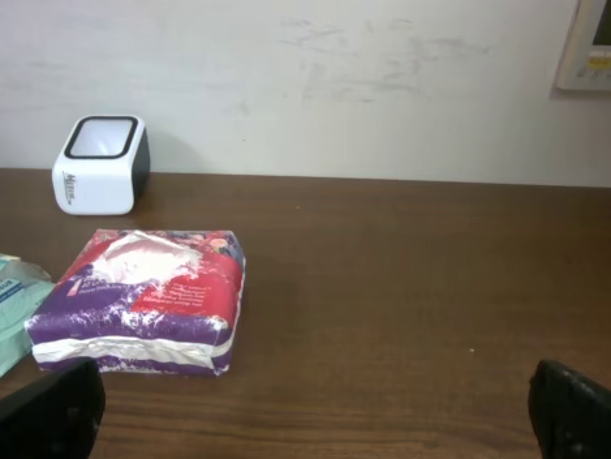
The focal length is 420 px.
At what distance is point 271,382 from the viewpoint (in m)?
0.30

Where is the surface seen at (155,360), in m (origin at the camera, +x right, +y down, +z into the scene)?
(-0.104, 0.091, 0.295)

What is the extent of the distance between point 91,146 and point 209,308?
1.094 feet

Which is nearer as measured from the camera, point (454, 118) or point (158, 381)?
point (158, 381)

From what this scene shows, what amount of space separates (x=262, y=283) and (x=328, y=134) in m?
0.28

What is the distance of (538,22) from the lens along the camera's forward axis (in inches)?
20.76

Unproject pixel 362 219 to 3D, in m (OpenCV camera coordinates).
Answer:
(0.071, -0.012, 0.520)

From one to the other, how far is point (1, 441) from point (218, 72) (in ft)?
1.82

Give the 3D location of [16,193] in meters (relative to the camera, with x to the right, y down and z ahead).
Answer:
(-0.380, -0.047, 0.556)

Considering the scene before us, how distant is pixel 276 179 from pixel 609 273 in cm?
42.3

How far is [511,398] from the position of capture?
29.5cm

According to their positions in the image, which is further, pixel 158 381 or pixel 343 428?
pixel 158 381

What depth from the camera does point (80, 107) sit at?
58.9cm

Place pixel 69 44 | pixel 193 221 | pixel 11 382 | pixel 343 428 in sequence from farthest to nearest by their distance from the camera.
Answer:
pixel 69 44 > pixel 193 221 > pixel 11 382 > pixel 343 428

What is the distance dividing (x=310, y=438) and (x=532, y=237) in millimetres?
371

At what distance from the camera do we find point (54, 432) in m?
0.08

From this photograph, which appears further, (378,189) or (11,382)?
(378,189)

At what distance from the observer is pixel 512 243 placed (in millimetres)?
481

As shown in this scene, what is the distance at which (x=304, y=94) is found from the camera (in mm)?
576

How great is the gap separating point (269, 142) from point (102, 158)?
222 mm

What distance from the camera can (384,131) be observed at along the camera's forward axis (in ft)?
1.97

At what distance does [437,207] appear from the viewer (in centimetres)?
55.6

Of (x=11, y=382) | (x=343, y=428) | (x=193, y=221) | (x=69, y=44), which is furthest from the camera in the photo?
(x=69, y=44)
